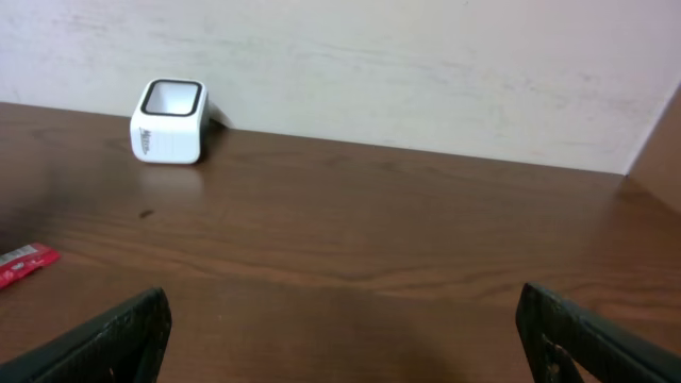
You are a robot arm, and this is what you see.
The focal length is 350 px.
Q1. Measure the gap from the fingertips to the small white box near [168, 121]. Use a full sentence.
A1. The small white box near [168, 121] lies roughly 0.439 m from the fingertips.

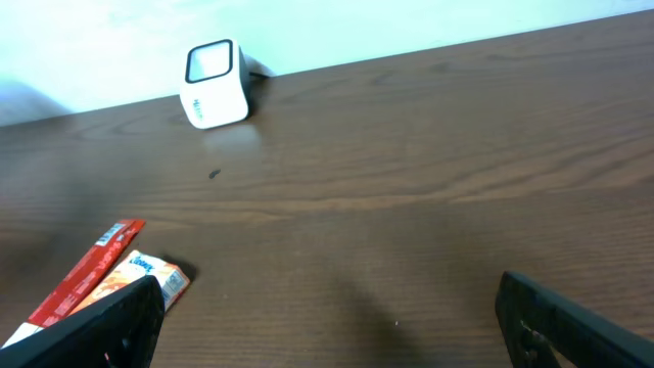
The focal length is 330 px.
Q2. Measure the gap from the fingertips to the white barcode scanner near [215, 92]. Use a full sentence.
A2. The white barcode scanner near [215, 92] lies roughly 0.413 m from the fingertips.

